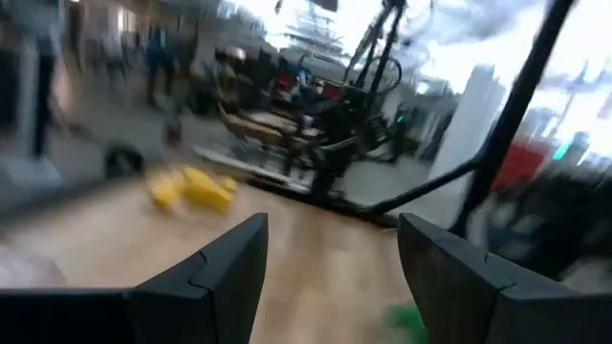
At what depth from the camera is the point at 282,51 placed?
162.22 inches

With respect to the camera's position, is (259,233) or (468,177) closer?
(259,233)

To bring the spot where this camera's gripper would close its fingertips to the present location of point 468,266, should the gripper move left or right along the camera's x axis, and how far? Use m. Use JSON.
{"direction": "right", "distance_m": 0.025}

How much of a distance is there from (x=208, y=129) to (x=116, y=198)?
413.6 cm

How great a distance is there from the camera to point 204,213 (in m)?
0.558

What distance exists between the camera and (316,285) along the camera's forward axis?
447 millimetres

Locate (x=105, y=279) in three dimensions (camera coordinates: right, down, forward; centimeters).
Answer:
(-22.2, 11.5, 33.6)

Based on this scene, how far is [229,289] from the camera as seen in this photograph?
0.219 ft

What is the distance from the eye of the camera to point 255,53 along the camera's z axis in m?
4.182

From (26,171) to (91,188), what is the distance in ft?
7.828

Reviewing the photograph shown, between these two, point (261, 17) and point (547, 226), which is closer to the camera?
point (547, 226)

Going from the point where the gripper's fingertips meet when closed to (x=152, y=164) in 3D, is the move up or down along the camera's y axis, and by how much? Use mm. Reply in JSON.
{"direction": "up", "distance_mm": 41}

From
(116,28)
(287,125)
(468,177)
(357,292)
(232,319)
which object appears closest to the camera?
(232,319)

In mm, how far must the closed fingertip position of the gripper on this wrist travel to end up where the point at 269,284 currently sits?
339

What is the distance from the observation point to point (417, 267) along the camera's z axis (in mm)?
91

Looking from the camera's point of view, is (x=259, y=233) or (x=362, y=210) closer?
(x=259, y=233)

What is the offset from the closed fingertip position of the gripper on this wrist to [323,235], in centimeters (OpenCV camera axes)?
(2.1, 10.2, 50.9)

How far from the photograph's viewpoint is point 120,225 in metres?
0.444

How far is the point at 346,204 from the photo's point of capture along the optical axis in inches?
30.92

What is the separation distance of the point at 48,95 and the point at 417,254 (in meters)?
2.790

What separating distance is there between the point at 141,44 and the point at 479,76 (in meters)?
4.440

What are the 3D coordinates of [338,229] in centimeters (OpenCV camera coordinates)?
(6.4, 11.9, 66.7)

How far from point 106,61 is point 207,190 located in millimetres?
4506

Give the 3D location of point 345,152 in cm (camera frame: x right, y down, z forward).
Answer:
(7.4, -4.4, 61.4)

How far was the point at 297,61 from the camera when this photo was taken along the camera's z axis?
13.471 ft

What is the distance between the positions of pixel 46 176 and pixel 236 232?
2.858 m

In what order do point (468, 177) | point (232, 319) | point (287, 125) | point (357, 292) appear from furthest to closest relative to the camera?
point (287, 125), point (468, 177), point (357, 292), point (232, 319)
